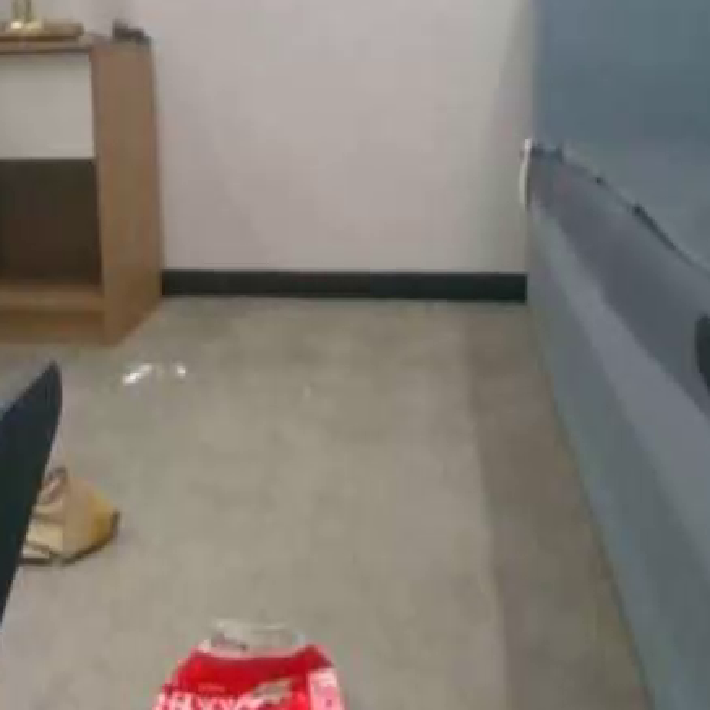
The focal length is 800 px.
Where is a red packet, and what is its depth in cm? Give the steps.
Pixel: (247, 701)
Endpoints: (154, 701), (343, 694)
Size in pixels = √((343 - 154)² + (701 - 694)²) = 189 px
Actual size ≈ 15.5 cm
Depth = focal length · actual size / size in pixels = 800 · 15.5 / 189 = 65.6 cm
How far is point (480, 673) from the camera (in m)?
0.71
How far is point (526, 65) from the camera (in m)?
1.67
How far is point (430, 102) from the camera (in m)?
1.71
